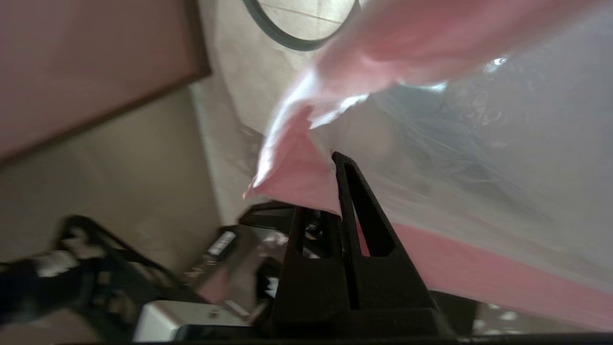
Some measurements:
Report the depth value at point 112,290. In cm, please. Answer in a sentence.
The distance from the camera to point 112,290 is 43 cm.
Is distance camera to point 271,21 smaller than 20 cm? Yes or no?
No.
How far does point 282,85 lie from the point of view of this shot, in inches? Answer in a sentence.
From the lens, point 282,85 is about 24 in away.
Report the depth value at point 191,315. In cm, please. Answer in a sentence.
The camera is separated from point 191,315 by 38 cm.
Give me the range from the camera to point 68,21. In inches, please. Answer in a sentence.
The z-distance from the camera to point 68,21 is 18 in.
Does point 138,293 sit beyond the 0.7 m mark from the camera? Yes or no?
No.
